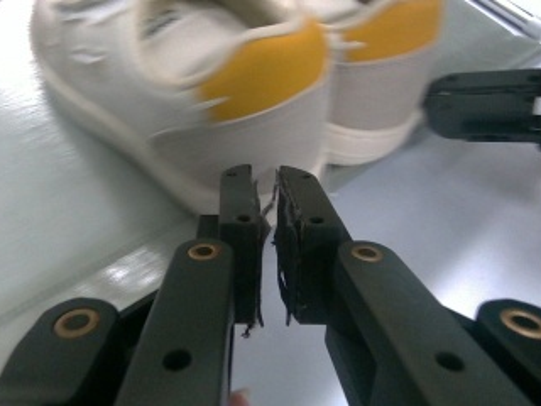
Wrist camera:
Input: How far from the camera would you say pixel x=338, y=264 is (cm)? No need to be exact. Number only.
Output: 7
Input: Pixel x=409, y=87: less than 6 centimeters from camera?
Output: No.
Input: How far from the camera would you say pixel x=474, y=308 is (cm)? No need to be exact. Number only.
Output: 15
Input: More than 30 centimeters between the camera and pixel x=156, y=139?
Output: No.
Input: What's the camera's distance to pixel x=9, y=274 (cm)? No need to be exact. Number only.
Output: 12
